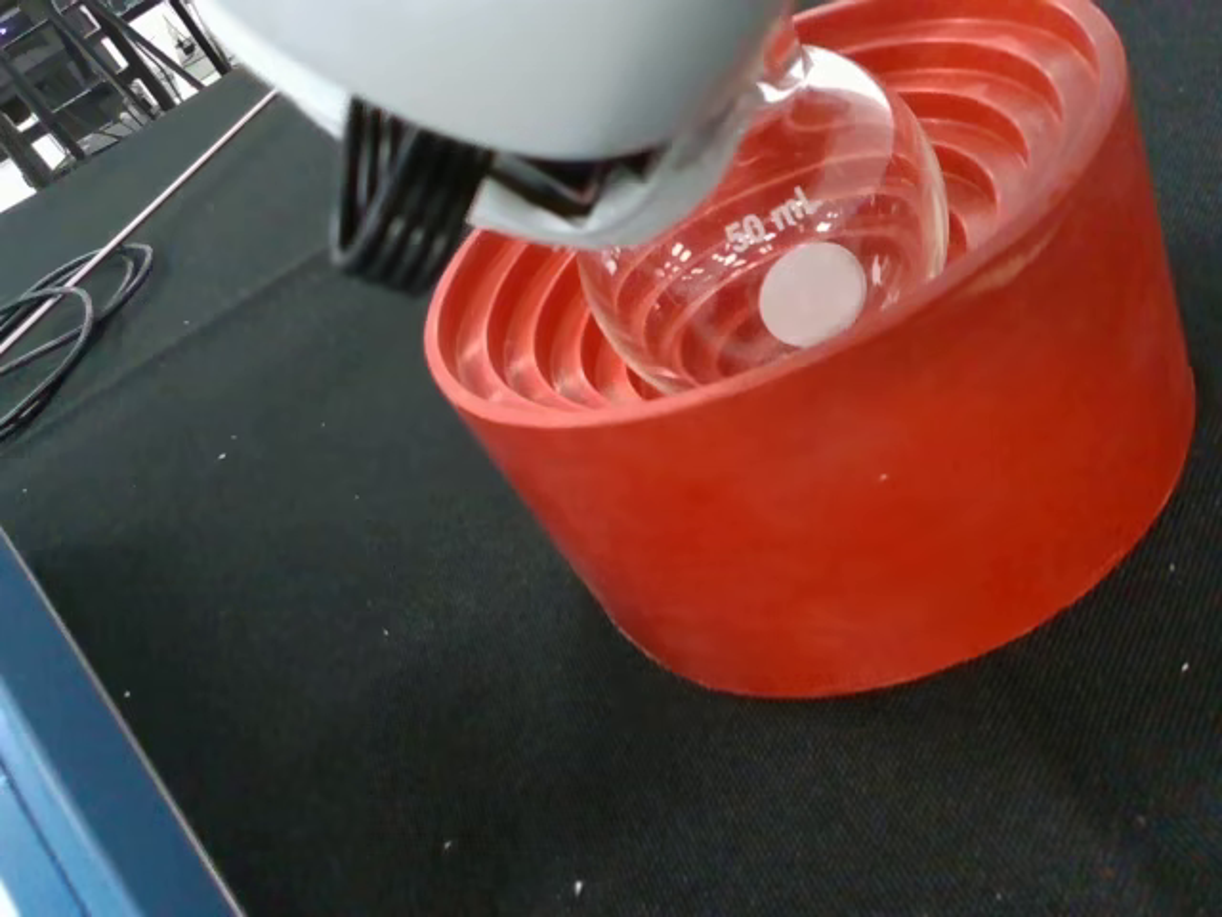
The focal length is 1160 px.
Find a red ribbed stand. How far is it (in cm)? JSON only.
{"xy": [898, 478], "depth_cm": 12.4}
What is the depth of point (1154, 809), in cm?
11.9
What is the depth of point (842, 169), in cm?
13.9
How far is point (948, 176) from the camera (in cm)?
16.2
